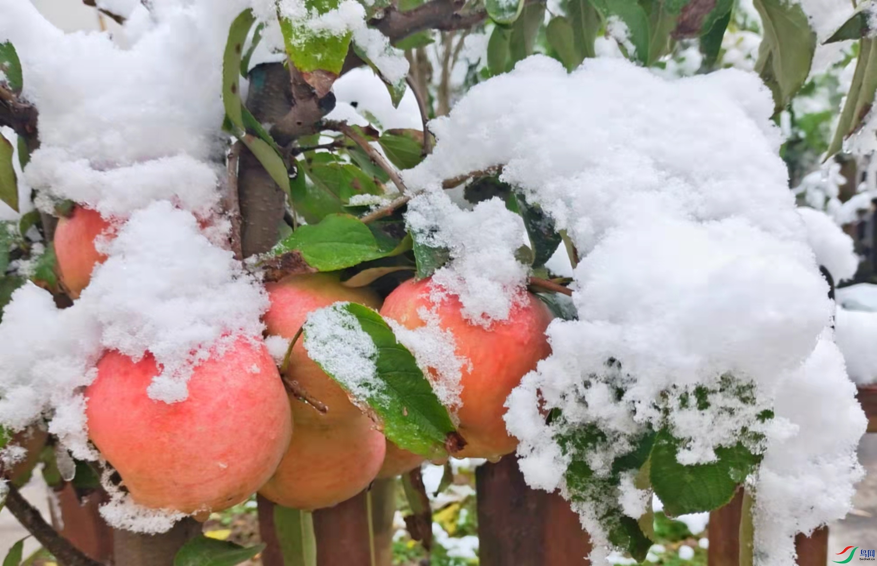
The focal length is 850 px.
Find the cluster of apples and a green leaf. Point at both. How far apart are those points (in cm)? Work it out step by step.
Cluster of apples: pixel (261, 411), depth ≈ 32.1 cm
Green leaf: pixel (393, 387), depth ≈ 31.2 cm
Offset in the image plane ≈ 5.1 cm
Depth offset = 32.1 − 31.2 = 0.9 cm
Distance = √(offset in the image plane² + depth offset²) = √(5.1² + 0.9²) = 5.2 cm
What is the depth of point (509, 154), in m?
0.346
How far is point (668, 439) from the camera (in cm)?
28.2
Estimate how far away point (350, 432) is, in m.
0.385
